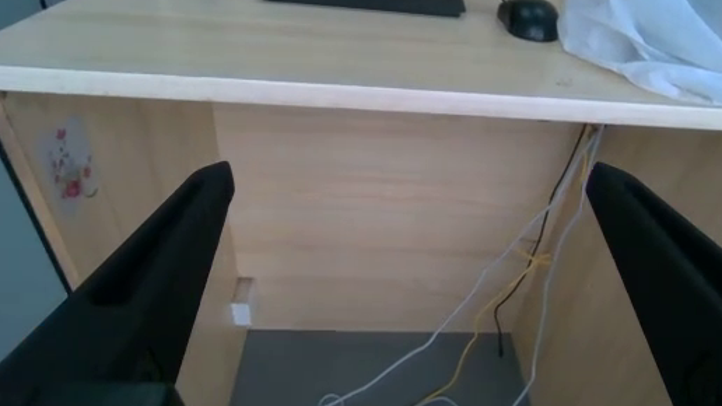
Let me know the depth of the spot at x=461, y=305.

1.192 m

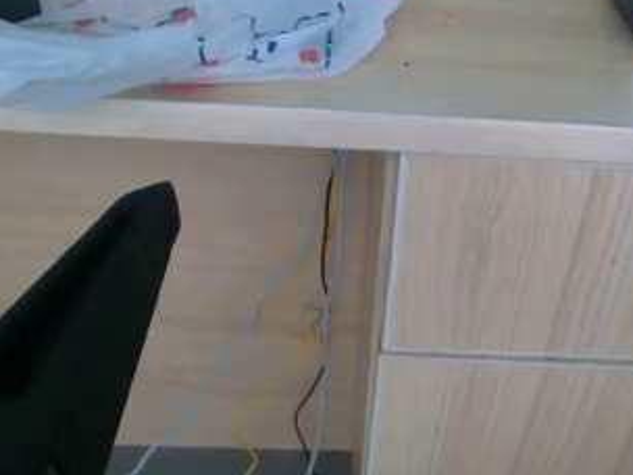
Let me know the depth of the spot at x=277, y=455.

1.192 m

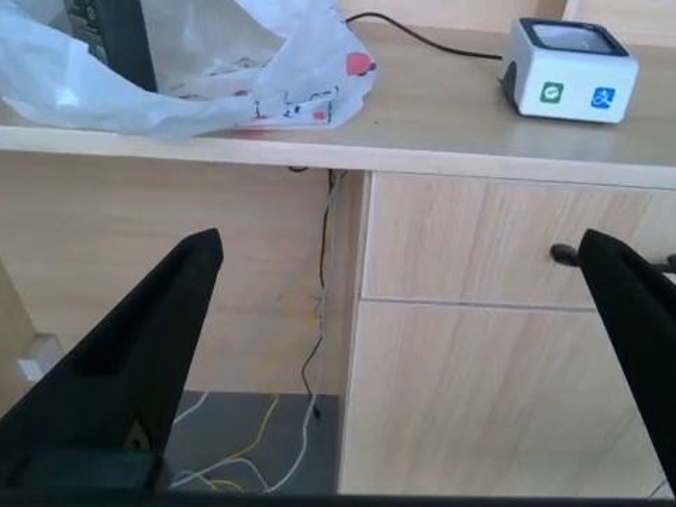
Let me know the depth of the spot at x=249, y=228.

0.939 m

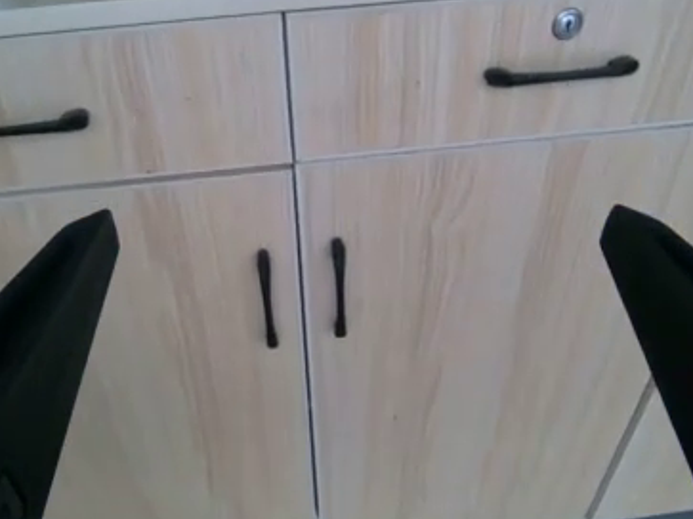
Let me know the depth of the spot at x=462, y=178.

0.598 m

